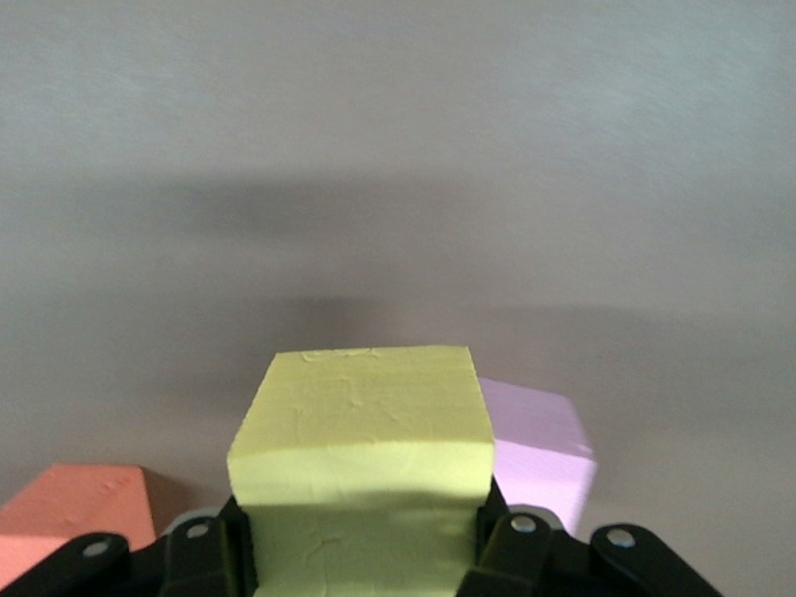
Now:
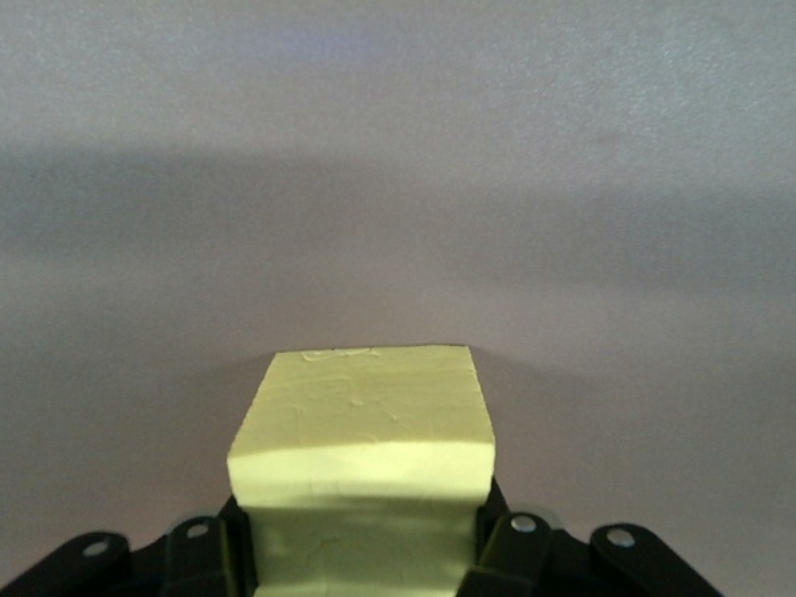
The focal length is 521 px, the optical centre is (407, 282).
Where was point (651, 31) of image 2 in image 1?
[171, 203]
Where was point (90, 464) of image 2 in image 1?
out of view
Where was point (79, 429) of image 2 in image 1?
out of view
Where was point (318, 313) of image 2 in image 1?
[40, 356]
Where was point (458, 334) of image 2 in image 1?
[114, 366]
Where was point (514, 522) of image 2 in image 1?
on the gripper
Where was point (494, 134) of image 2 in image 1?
[106, 260]
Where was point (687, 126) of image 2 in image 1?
[204, 251]
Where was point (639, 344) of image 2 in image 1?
[213, 371]
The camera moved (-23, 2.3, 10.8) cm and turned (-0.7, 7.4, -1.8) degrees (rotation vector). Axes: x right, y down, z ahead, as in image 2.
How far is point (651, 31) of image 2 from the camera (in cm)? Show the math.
Same point in image 1: (171, 203)
Lens distortion: small
With the camera's turn undone = (171, 203) rotated by (0.7, -7.4, 1.8) degrees = (87, 182)
Disparity in x = 87 - 651 = -564 px
Pixels from centre = 87 - 407 = -320 px
Depth = (focal length · move right - pixels from centre · move ahead) / disparity = (521 · (-23) - (-320) · 10.8) / (-564) = (-11983 - (-3456)) / (-564) = -8527 / (-564) = 15.1 cm
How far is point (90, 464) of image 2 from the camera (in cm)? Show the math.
Same point in image 1: out of view, so can't triangulate
Depth by eye ≈ 18.3 cm
